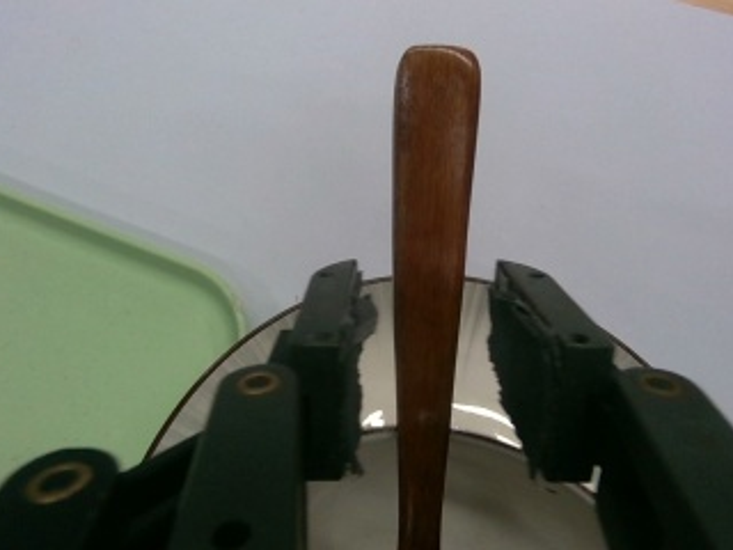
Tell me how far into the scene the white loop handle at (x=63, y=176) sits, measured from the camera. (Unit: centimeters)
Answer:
no white loop handle in view
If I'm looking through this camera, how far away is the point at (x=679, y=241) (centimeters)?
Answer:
roughly 20.8 centimeters
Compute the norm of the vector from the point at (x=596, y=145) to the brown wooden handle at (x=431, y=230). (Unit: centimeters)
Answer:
roughly 18.5 centimeters
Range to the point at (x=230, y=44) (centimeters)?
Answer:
roughly 25.2 centimeters
